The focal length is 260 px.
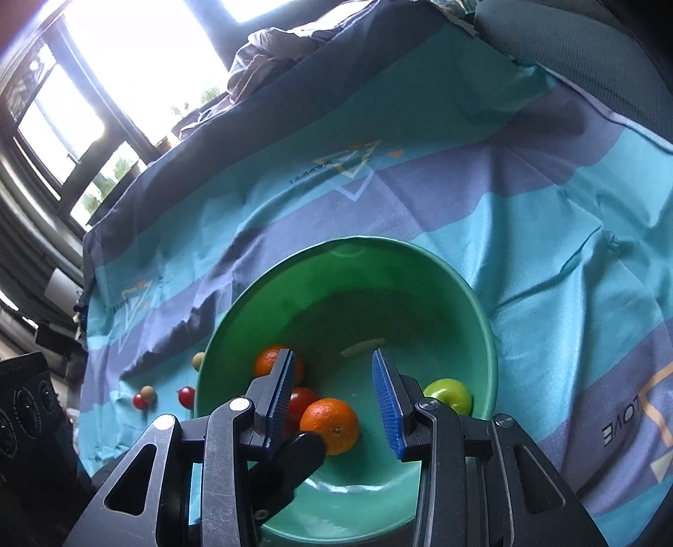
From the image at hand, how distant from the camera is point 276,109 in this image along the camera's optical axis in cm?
45.3

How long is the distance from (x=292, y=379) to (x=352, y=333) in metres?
0.126

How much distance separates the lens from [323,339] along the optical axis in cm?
23.4

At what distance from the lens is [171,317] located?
0.387 meters

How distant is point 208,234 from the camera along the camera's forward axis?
1.562 feet

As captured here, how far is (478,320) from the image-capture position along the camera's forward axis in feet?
0.373

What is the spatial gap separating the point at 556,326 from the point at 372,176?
0.319 m

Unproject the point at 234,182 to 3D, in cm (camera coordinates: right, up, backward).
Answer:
(-22.0, 23.0, -50.1)

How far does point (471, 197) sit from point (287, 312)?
252mm

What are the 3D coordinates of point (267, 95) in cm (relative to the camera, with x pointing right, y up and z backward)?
(-14.6, 41.4, -43.0)

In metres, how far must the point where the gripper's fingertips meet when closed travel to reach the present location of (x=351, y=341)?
0.096

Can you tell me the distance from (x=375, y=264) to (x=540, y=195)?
10.15 inches

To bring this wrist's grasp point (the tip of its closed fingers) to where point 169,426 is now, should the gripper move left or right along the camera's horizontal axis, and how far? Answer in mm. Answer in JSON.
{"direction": "left", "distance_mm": 53}

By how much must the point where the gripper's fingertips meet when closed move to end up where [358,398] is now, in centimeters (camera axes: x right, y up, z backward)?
(1.7, -5.1, -6.4)

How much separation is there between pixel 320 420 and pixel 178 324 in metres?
0.263

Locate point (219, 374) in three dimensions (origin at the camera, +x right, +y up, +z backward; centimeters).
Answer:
(-9.6, -7.1, -19.2)

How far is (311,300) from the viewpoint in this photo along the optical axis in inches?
9.44

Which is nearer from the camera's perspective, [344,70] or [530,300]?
[530,300]

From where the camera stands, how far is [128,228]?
51.6 centimetres

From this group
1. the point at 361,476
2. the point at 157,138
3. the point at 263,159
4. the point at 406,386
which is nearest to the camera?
the point at 406,386

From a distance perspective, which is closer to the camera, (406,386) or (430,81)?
(406,386)

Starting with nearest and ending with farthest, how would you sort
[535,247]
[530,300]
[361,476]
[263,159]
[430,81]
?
[361,476] → [530,300] → [535,247] → [430,81] → [263,159]

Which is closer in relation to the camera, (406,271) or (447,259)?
(406,271)

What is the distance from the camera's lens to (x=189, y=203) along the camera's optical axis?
50.8 cm

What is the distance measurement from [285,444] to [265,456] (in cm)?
1.5

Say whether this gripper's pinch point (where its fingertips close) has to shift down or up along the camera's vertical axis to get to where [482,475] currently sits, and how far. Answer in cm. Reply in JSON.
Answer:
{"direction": "down", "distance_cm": 1.8}

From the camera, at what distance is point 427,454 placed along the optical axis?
62 millimetres
